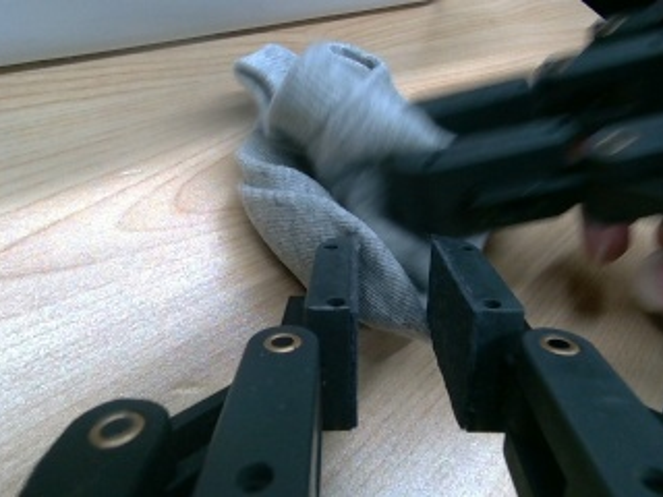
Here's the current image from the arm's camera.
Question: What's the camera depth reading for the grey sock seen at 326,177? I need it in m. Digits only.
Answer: 0.102

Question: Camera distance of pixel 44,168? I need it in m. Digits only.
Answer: 0.117

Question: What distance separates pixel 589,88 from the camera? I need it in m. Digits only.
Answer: 0.108

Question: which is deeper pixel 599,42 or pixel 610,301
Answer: pixel 610,301

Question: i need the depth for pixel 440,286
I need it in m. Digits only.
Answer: 0.086

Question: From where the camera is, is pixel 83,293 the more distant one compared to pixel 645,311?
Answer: no

